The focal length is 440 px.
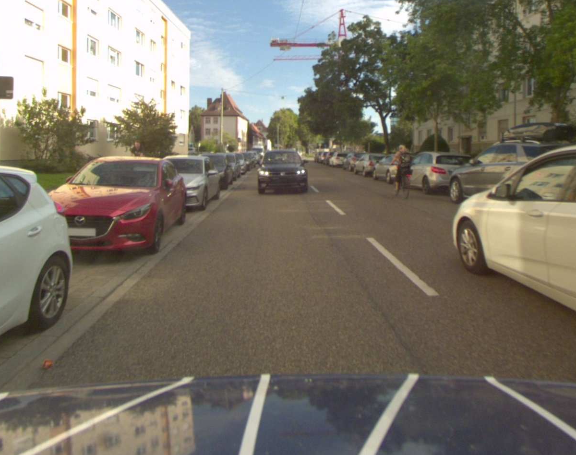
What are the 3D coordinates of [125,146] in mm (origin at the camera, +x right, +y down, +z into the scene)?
(-10614, -5258, 27523)

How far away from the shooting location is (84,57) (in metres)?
25.6

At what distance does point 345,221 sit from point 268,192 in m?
7.99

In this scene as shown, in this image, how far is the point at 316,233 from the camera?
8.97m

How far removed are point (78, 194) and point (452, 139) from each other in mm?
45280

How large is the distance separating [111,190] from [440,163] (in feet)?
36.4

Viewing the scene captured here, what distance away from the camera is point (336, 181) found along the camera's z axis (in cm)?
2219

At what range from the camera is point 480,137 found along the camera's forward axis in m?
39.7

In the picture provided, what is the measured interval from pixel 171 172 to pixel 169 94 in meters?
37.6

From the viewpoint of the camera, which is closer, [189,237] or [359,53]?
[189,237]

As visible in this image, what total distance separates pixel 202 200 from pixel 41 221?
744cm

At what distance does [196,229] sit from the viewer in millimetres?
9748

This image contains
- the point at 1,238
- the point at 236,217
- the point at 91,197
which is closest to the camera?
the point at 1,238

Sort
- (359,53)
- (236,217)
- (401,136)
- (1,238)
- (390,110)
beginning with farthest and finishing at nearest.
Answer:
(401,136)
(390,110)
(359,53)
(236,217)
(1,238)

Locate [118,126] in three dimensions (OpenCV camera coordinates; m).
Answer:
(-11.42, -6.74, 28.19)

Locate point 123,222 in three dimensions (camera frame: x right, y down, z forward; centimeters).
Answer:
(-229, -8, 601)

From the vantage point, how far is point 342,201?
45.3 ft

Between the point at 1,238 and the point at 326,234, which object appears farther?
the point at 326,234

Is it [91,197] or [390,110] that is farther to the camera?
[390,110]

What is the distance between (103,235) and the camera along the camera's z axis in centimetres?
583

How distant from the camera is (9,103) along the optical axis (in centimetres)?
609

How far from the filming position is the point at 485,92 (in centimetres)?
1583

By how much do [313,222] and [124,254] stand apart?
5.07 metres
